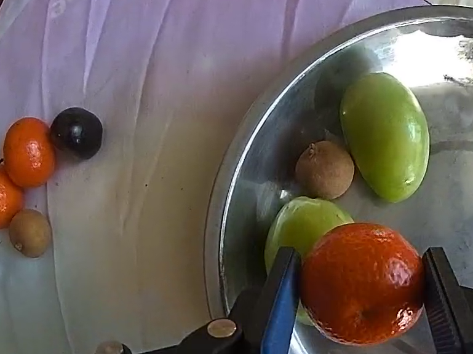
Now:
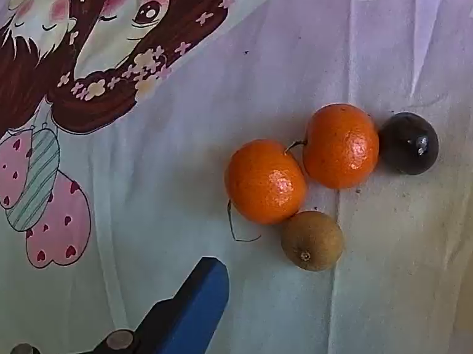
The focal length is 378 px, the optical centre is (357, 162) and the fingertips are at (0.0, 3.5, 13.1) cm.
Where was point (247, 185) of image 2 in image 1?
out of view
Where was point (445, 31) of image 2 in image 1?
[114, 19]
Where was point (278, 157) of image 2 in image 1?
out of view
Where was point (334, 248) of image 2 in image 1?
[36, 235]
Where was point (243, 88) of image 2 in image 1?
out of view
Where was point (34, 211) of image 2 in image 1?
out of view
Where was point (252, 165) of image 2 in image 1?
out of view
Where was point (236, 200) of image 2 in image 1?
out of view
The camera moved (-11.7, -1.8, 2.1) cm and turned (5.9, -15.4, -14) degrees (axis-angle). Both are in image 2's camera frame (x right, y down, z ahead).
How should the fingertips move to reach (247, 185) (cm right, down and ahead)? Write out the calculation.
In image 1: out of view, so can't triangulate
Estimated depth ≈ 14.8 cm
Right of the camera ≈ -4.5 cm
Down from the camera ≈ 0.9 cm
Offset = (right, down, depth) - fingertips = (-4.5, 0.9, 14.8) - (0.0, 3.5, 13.1) = (-4.5, -2.6, 1.7) cm
Would the fingertips close on that exact spot? no
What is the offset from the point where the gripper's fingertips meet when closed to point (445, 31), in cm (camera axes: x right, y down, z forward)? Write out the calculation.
In image 1: (114, 19)
Lens distortion: too large to triangulate
Estimated depth ≈ 19.3 cm
Right of the camera ≈ 4.8 cm
Down from the camera ≈ -7.1 cm
Offset = (right, down, depth) - fingertips = (4.8, -7.1, 19.3) - (0.0, 3.5, 13.1) = (4.8, -10.6, 6.2) cm
Would the fingertips close on that exact spot? no
